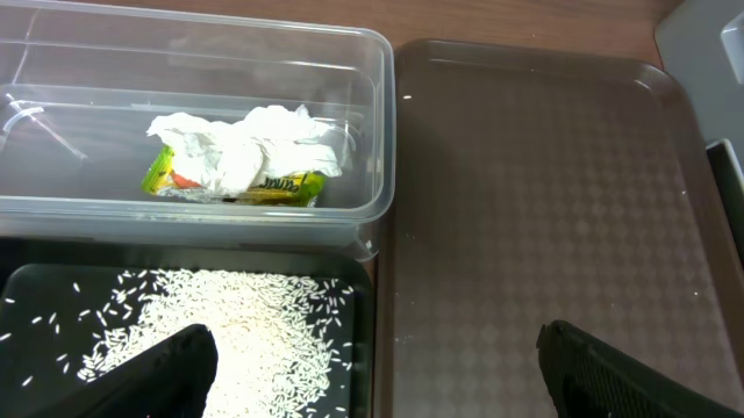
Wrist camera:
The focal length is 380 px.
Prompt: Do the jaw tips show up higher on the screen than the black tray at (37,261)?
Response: no

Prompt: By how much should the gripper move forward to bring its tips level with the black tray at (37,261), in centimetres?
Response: 15 centimetres

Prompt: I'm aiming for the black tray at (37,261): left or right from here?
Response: left

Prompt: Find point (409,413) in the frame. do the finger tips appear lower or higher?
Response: higher

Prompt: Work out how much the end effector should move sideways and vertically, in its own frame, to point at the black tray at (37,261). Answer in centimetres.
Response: 24 centimetres to the left, 8 centimetres down

